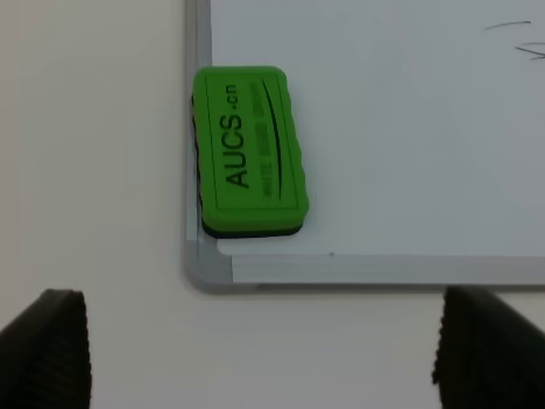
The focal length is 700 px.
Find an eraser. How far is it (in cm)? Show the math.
Position in the image: (249, 168)
Edges: (197, 155), (299, 146)
Size in pixels = √((299 − 197)² + (155 − 146)²) = 102 px
Real size ≈ 5.8 cm
Distance = focal length × real size ÷ size in pixels = 700 × 5.8 ÷ 102 = 39.8 cm
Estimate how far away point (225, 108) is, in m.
0.406
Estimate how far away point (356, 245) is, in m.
0.389
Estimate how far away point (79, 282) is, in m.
0.361
